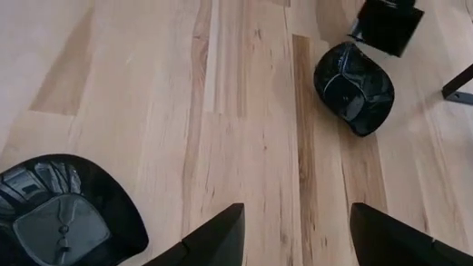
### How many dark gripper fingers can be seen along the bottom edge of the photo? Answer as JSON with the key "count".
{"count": 2}

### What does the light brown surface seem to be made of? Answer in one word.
Wood

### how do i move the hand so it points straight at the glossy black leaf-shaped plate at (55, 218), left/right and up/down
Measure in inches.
6 left and 2 down

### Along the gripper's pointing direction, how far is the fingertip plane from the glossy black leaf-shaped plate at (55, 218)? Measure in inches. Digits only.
3

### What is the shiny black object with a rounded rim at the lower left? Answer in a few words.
A black plate or shallow bowl

